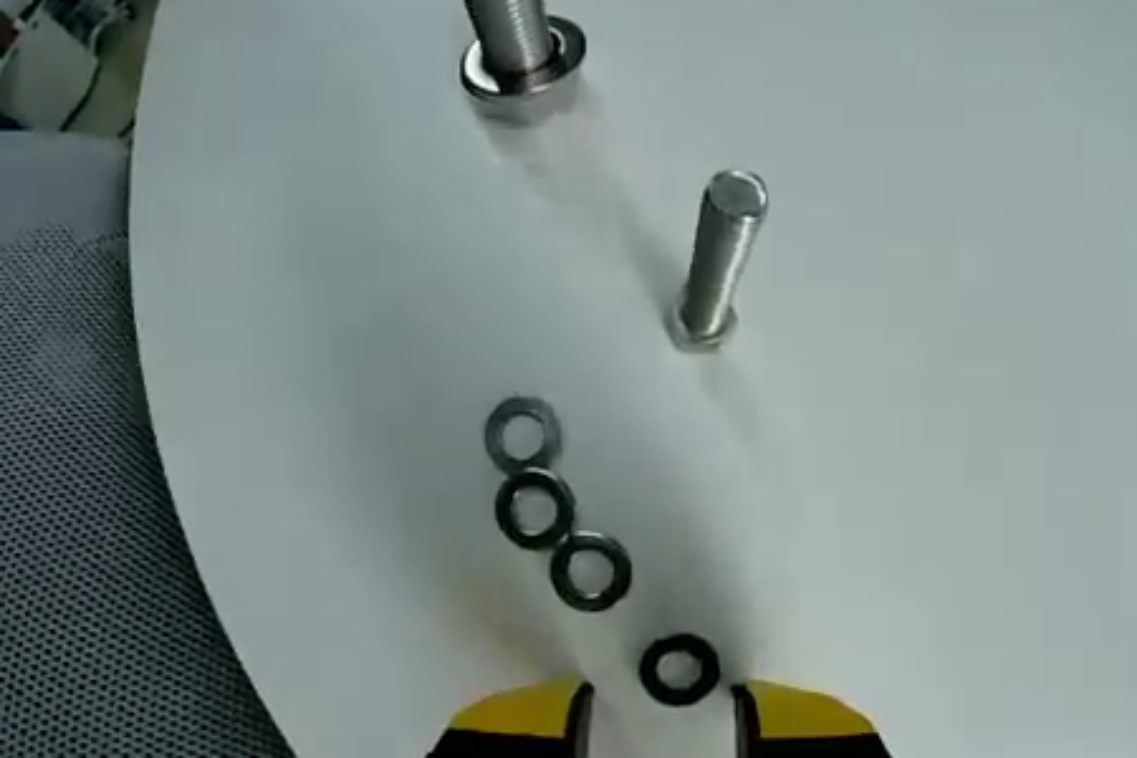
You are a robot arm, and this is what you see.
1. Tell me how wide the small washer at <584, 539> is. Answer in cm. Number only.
1.8
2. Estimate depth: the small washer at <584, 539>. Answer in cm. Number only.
12.3
